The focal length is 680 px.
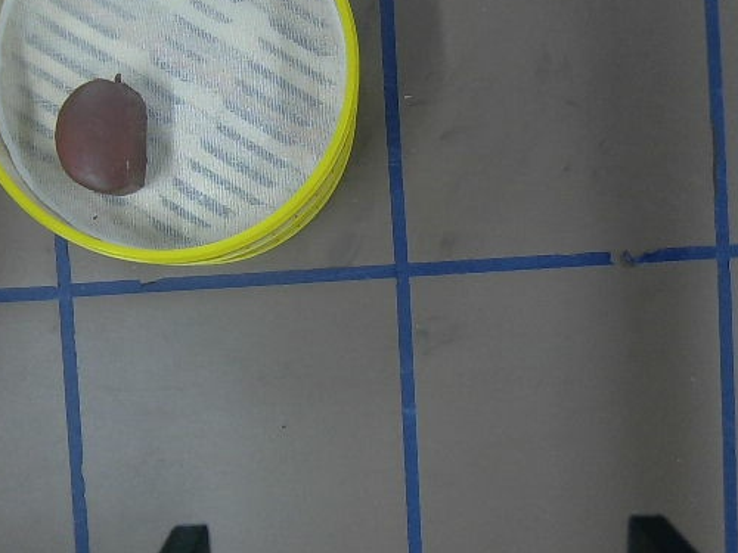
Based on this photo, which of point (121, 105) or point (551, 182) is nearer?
point (121, 105)

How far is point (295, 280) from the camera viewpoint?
1.630ft

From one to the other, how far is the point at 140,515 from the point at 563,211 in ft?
1.253

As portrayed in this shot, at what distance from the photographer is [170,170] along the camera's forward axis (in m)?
0.409

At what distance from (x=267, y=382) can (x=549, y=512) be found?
23.1cm

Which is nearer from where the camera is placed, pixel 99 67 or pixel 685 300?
pixel 99 67

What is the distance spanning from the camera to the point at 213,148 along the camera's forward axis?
409 mm

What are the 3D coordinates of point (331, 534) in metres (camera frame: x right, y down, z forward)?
(-0.028, 0.191, 0.504)

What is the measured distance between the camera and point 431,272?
0.499 metres

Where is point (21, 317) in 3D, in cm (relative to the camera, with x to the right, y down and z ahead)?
(-25.1, 3.0, 49.3)

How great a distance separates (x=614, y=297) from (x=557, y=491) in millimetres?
151

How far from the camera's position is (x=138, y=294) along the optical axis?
494mm

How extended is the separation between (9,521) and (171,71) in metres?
0.348

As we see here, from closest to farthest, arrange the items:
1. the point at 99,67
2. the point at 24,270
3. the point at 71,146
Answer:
the point at 71,146 → the point at 99,67 → the point at 24,270

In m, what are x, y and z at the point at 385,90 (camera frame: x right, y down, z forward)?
(0.012, -0.134, 0.493)

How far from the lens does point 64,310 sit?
494mm

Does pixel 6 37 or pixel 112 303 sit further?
pixel 112 303

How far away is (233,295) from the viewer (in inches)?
19.53

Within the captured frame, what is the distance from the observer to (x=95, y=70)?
1.328ft

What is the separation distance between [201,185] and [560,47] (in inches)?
10.89

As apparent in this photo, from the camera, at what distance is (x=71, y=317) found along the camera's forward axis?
0.494 metres

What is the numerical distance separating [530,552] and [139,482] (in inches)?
11.59

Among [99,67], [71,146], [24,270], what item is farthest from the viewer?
[24,270]
